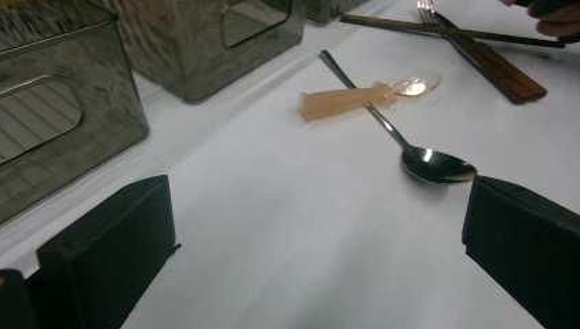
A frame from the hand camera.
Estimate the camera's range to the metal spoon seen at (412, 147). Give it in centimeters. About 20.9 centimeters from the camera.
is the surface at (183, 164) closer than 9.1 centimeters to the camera no
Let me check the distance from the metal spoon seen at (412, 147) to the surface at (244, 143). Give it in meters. Best guess: 0.117 meters.
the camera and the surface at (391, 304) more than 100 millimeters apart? yes
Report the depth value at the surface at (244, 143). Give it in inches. It's roughly 8.0 inches from the lens.
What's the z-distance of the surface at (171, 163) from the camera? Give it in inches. The camera is 7.3 inches from the surface at (171, 163).
